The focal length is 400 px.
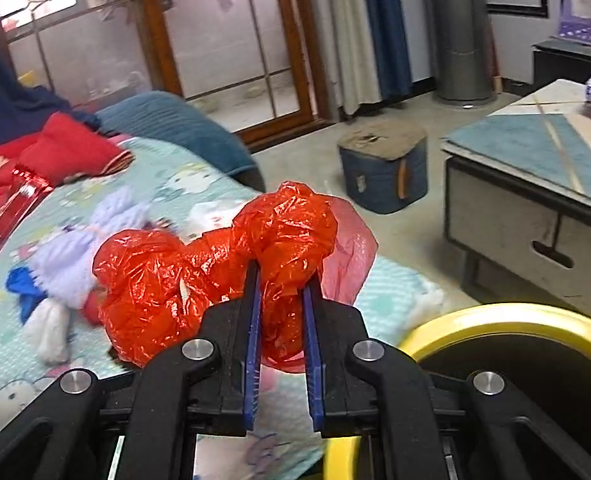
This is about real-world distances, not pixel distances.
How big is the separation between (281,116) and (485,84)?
1282mm

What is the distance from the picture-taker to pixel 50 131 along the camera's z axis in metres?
0.603

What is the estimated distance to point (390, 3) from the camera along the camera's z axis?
71.59 inches

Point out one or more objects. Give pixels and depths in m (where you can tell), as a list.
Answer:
- yellow-rimmed black bin (541, 397)
- crumpled red plastic bag (183, 288): 0.128 m

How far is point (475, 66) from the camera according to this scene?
198.8cm

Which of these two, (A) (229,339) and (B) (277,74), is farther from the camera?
(B) (277,74)

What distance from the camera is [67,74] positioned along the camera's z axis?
1554 mm

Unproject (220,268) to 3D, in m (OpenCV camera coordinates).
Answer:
(-0.024, 0.009, 0.123)

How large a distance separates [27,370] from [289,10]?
219.2 cm

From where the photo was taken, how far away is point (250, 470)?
22.4 cm

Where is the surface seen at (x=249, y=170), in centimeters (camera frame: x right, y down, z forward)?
(-12.7, -18.8, 106.1)

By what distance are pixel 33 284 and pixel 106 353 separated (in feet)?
0.466

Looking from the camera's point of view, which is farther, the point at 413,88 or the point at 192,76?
the point at 413,88

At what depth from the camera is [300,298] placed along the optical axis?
100 mm

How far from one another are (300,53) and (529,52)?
4.651ft

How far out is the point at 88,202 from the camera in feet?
1.763

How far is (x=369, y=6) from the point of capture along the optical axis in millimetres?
1797

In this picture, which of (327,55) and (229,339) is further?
(327,55)
